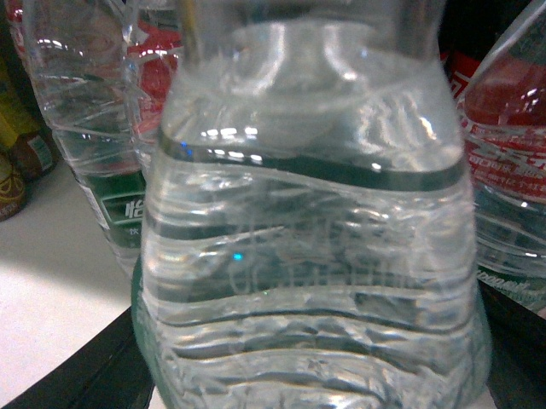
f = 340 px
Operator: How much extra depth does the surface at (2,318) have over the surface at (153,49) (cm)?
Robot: 12.5
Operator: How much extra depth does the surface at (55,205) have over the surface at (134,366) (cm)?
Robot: 26.6
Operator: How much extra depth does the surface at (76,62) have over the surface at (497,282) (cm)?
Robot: 3.6
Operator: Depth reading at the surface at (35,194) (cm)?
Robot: 35.4
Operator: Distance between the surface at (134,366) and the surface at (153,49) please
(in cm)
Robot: 10.7
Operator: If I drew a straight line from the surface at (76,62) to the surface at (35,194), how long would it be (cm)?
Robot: 26.8
